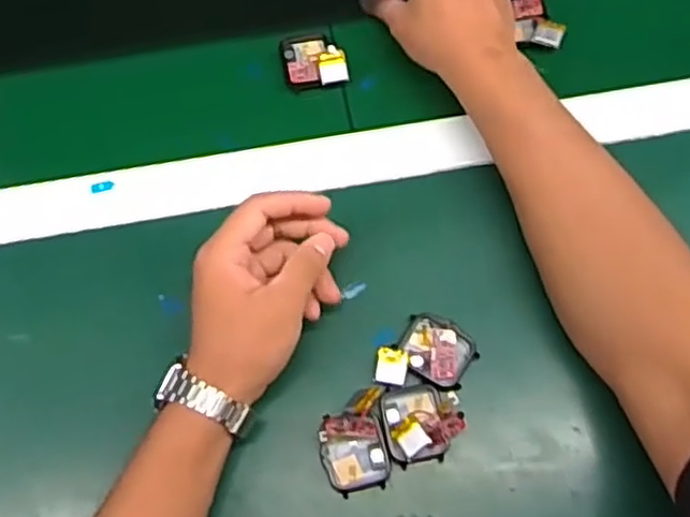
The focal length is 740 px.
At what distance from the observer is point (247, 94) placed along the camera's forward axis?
0.55 m

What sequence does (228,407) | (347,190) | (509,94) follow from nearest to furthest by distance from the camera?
(228,407) < (509,94) < (347,190)

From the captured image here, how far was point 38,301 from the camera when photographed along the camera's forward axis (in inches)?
19.13

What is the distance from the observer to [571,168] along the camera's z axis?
17.26 inches

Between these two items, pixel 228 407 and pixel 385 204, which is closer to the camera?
pixel 228 407

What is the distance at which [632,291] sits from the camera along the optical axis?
1.332 ft

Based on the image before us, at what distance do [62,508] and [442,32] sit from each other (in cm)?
38.0

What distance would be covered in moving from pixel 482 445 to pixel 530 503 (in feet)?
0.14

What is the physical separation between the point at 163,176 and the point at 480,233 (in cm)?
22.4

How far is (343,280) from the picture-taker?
486 mm

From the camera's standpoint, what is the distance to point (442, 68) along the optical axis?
49.1cm

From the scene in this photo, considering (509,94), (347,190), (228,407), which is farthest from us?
(347,190)

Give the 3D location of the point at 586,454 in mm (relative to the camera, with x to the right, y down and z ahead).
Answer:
(144, 117, 444)

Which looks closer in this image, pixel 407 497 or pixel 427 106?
pixel 407 497

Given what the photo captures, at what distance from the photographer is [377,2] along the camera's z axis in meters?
0.55

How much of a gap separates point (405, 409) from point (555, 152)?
17.8 centimetres

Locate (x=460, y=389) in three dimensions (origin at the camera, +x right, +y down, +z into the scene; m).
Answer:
(0.071, 0.081, 0.458)

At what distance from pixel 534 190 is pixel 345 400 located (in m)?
0.17

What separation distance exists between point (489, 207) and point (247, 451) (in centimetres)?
22.6

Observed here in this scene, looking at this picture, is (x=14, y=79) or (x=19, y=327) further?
(x=14, y=79)

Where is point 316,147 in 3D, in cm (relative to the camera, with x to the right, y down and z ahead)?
(-2.1, -8.0, 53.3)

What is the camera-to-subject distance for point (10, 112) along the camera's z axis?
541 millimetres

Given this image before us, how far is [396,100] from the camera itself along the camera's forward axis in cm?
52.9
